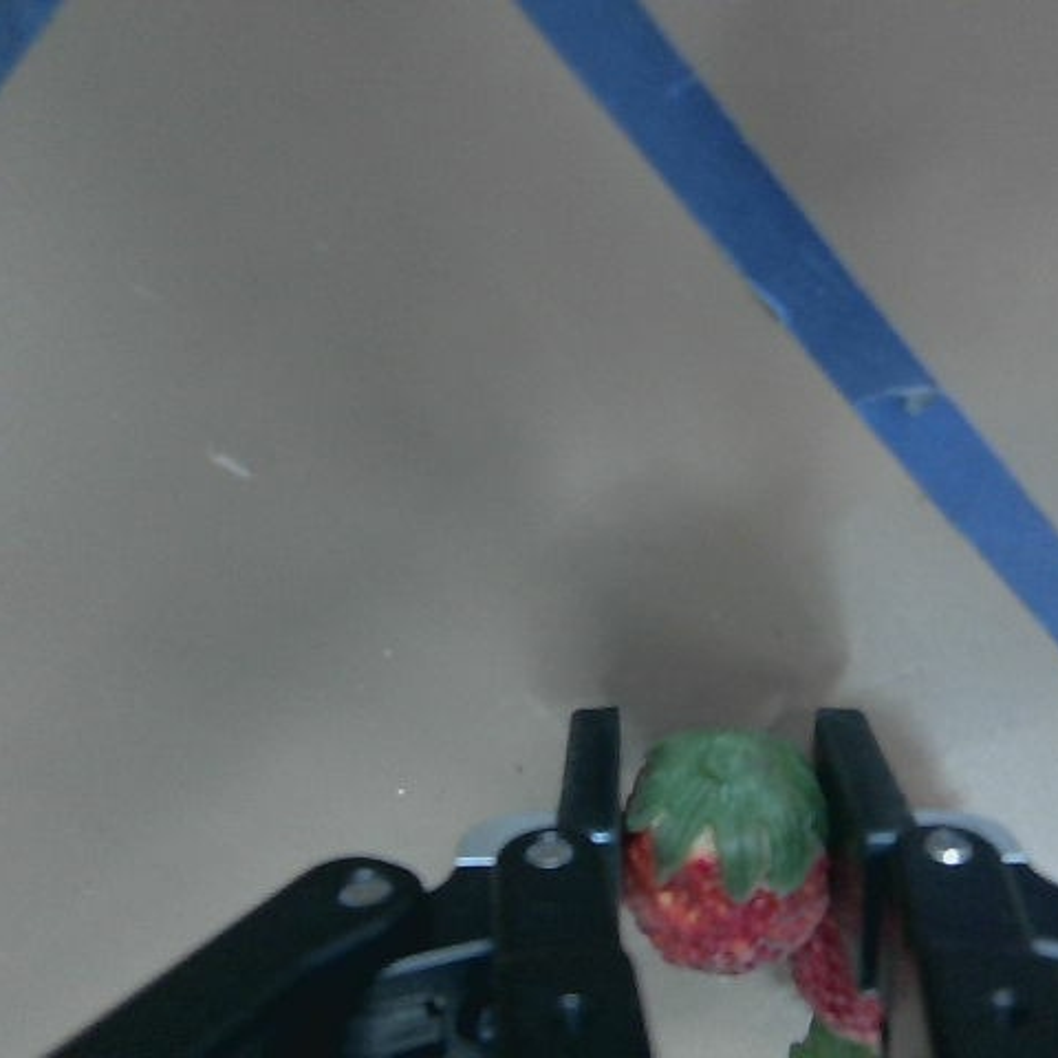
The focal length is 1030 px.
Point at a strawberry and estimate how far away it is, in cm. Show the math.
Position in the image: (724, 847)
Opposite edges: (726, 732), (726, 973)
Apparent size = 973 - 732 = 241 px
Real size: about 3.1 cm
Distance = focal length * real size / apparent size = 1030 * 3.1 / 241 = 13.2 cm
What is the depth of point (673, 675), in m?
0.150
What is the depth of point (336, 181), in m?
0.115
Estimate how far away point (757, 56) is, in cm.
10.6
